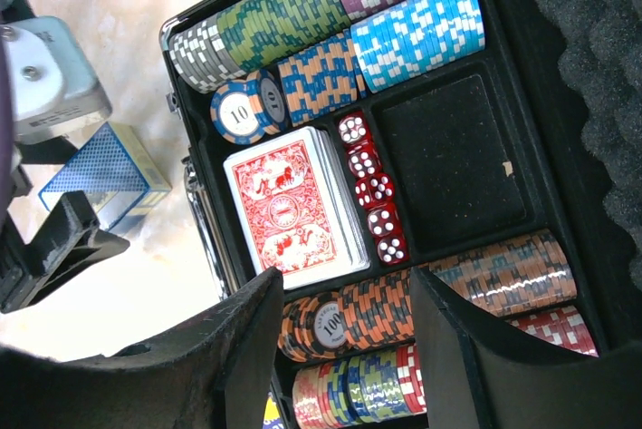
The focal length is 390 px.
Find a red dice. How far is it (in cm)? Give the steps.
Pixel: (365, 165)
Opposite edges: (356, 145), (369, 175)
Span in pixels = √((369 − 356)² + (175 − 145)²) = 33 px
Real span ≈ 2.0 cm
Distance = focal length × real span ÷ span in pixels = 390 × 2.0 ÷ 33 = 23.6 cm
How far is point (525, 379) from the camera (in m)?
0.051
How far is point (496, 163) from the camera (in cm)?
23.6
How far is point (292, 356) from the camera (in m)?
0.245
